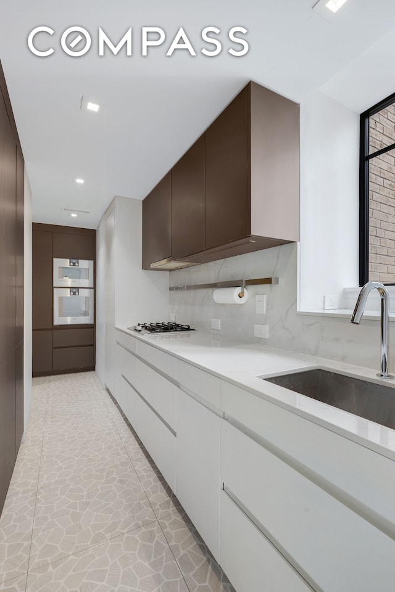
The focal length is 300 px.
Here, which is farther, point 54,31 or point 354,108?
point 354,108

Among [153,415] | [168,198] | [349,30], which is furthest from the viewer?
[168,198]

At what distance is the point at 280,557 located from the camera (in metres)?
0.91

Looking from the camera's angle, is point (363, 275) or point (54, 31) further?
point (363, 275)

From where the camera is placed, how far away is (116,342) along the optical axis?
327 cm

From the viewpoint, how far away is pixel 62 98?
1.72m

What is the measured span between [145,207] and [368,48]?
7.88 feet

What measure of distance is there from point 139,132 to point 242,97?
795 mm

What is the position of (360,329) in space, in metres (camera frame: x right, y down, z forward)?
(0.77, 0.16, 1.40)

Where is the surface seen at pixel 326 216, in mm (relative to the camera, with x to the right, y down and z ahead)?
(783, -480, 1797)

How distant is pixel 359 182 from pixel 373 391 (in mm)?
1386

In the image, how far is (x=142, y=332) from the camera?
101 inches

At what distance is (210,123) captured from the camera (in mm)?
1924

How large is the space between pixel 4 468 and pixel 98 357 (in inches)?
112

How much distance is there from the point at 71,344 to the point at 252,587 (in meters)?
4.30

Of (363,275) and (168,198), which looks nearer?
(363,275)

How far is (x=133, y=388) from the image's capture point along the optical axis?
263 cm

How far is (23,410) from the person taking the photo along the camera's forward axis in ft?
8.07

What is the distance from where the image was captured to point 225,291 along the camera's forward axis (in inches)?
83.6

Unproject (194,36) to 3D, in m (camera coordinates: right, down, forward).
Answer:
(-0.02, -1.17, 1.33)

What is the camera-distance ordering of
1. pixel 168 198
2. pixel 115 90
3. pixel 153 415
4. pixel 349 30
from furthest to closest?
1. pixel 168 198
2. pixel 153 415
3. pixel 115 90
4. pixel 349 30

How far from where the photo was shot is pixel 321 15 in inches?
47.5

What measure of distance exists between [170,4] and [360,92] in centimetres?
122
